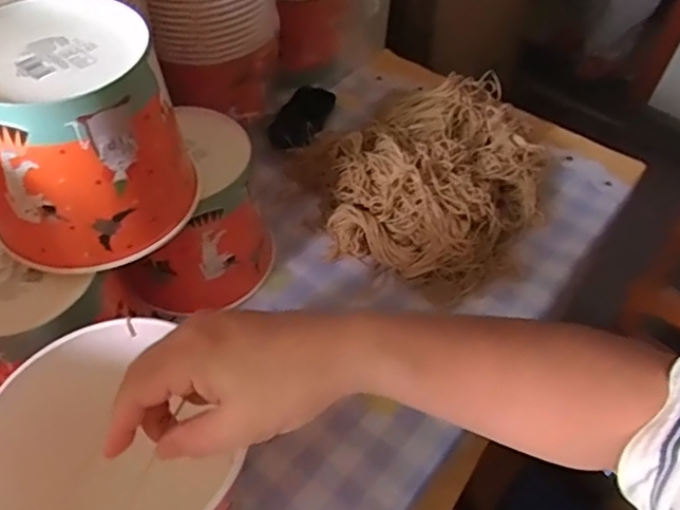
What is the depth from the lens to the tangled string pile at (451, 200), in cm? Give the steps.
Edges: (451, 74), (452, 299)
Actual span across the view ≈ 24.6 cm
Apparent span = √((452 − 451)² + (299 − 74)²) = 225 px
Focal length ≈ 610 px
Distance from the camera = focal length × actual span / apparent span = 610 × 24.6 / 225 = 66.7 cm
